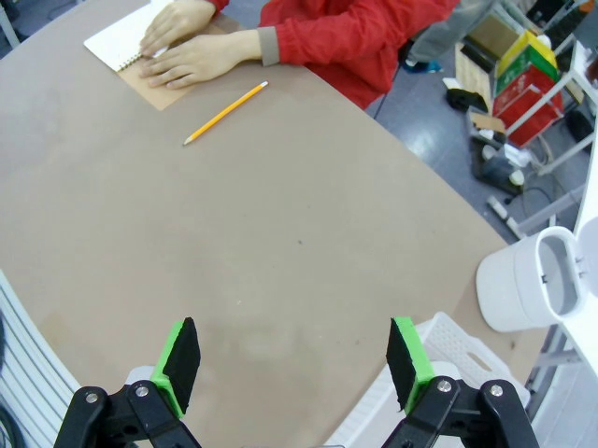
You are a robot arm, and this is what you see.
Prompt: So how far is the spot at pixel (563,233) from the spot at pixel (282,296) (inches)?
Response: approx 16.4in

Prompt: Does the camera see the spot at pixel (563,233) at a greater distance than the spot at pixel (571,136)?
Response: no

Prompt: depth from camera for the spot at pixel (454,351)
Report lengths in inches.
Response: About 15.9in.

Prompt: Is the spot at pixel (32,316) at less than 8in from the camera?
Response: no

